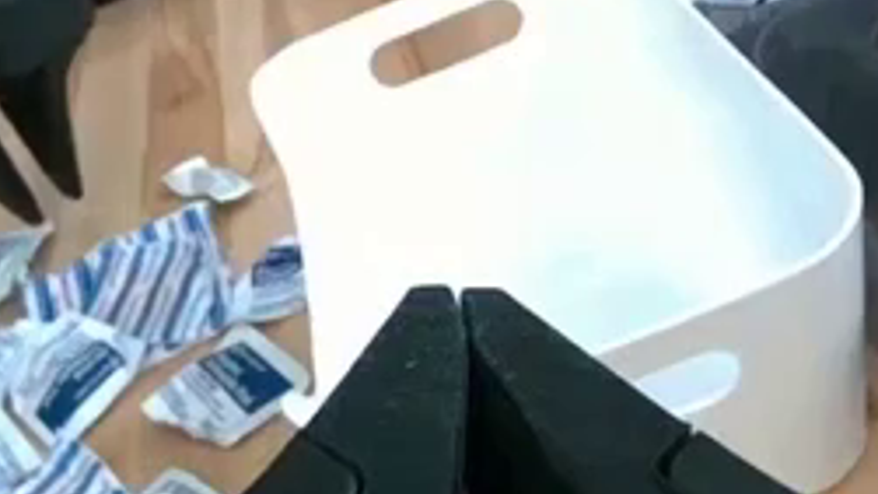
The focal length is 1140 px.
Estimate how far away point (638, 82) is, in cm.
40.2
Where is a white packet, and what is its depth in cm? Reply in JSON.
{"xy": [218, 401], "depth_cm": 38.6}
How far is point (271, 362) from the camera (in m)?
0.395
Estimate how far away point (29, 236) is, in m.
0.531
